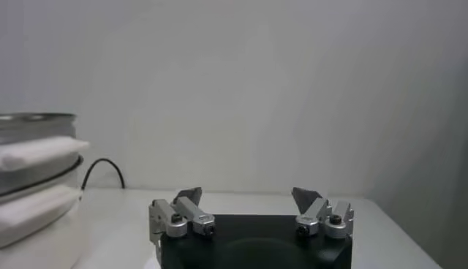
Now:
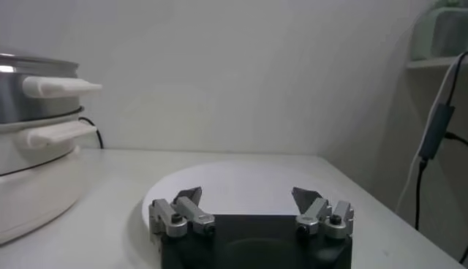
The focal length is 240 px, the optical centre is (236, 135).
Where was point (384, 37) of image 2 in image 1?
[450, 48]
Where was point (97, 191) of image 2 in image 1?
[98, 253]
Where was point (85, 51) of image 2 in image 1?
[105, 91]
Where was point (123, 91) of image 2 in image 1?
[142, 129]
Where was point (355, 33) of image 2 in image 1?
[407, 48]
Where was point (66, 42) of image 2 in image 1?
[88, 84]
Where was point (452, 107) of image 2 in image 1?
out of view
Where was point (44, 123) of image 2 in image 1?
[14, 198]
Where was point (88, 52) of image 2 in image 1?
[109, 92]
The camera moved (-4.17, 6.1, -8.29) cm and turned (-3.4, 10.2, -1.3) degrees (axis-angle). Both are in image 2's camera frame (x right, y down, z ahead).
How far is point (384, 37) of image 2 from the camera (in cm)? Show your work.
In image 1: (450, 48)
Lens distortion: small
Without the rotation = (450, 48) rotated by (3.4, -10.2, 1.3) degrees = (388, 48)
Disparity in y = 48 - 37 = 11 px
Pixels from centre = 48 - 135 = -87 px
Depth = (focal length * move down - pixels from centre * move ahead) / disparity = (240 * 6.1 - (-87) * (-8.29)) / 11 = (1464 - 721.23) / 11 = 742.77 / 11 = 67.5 cm
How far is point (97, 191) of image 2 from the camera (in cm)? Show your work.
In image 1: (98, 253)
Lens distortion: small
Without the rotation = (98, 253) rotated by (3.4, -10.2, 1.3) degrees = (36, 246)
Disparity in x = 36 - 97 = -61 px
Pixels from centre = 36 - 236 = -200 px
Depth = (focal length * move right - pixels from centre * move ahead) / disparity = (240 * (-4.17) - (-200) * (-8.29)) / (-61) = (-1000.8 - 1658) / (-61) = -2658.8 / (-61) = 43.6 cm
